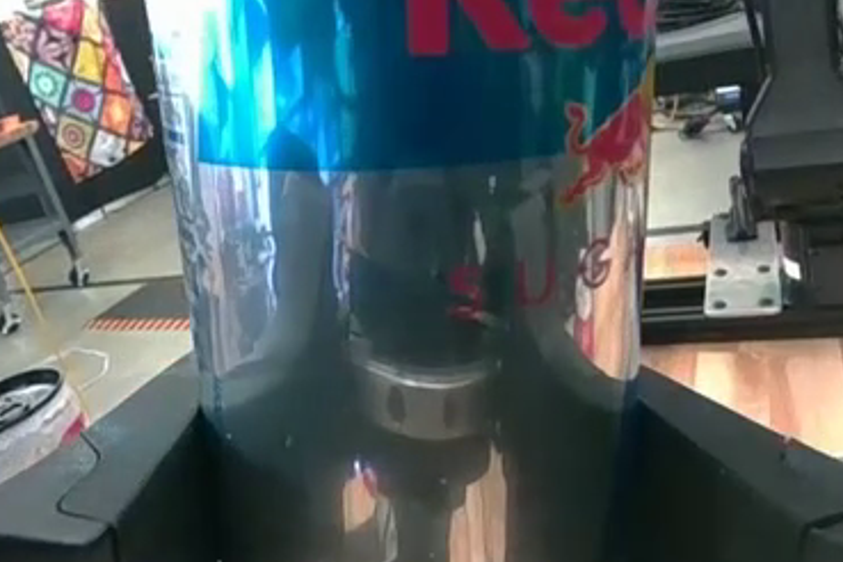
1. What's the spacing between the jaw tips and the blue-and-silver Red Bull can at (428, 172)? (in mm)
52mm
